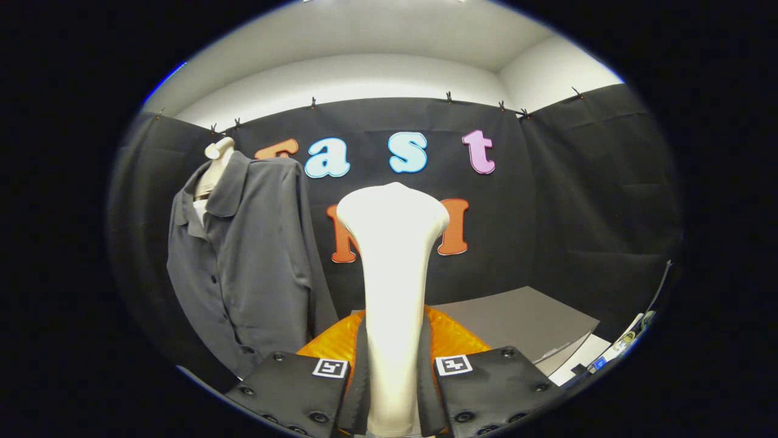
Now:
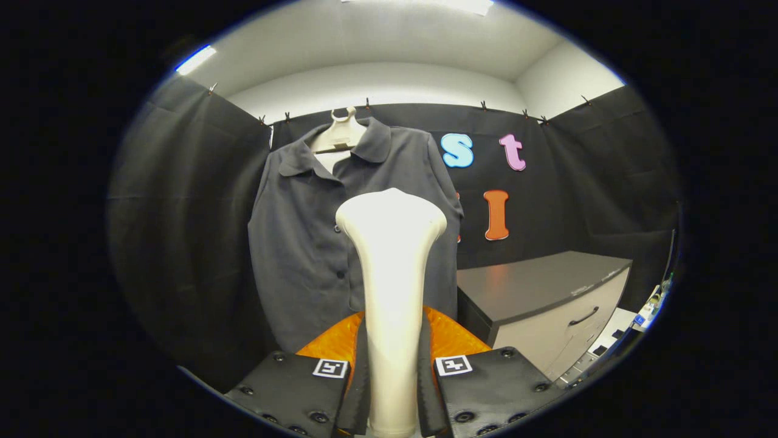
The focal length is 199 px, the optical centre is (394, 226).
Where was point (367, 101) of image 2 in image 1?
[313, 100]
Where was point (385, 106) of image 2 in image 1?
[332, 104]
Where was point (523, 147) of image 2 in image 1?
[493, 145]
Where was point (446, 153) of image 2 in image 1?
[393, 156]
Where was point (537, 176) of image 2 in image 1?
[508, 181]
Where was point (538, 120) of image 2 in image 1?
[517, 114]
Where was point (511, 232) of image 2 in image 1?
[470, 246]
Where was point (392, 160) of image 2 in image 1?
[241, 208]
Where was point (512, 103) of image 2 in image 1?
[488, 94]
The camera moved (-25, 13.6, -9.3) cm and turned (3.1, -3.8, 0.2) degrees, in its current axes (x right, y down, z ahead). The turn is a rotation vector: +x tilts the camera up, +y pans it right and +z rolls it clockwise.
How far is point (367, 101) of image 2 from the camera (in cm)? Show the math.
In image 1: (313, 100)
Lens distortion: too large to triangulate
Depth by eye ≈ 112.5 cm
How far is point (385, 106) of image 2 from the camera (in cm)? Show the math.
In image 1: (332, 104)
Lens distortion: too large to triangulate
Depth by eye ≈ 111.2 cm
